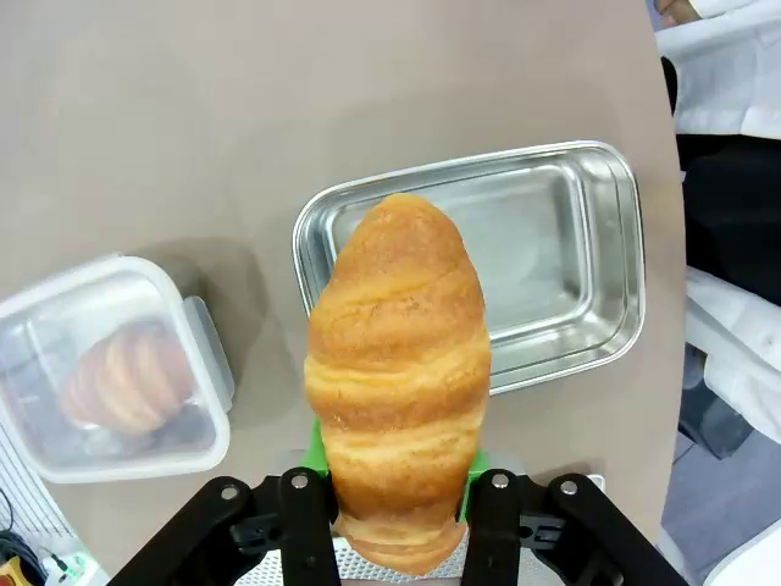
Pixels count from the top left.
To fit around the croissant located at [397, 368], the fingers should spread 4.7 centimetres.
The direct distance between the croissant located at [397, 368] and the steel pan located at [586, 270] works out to 21.4 centimetres.
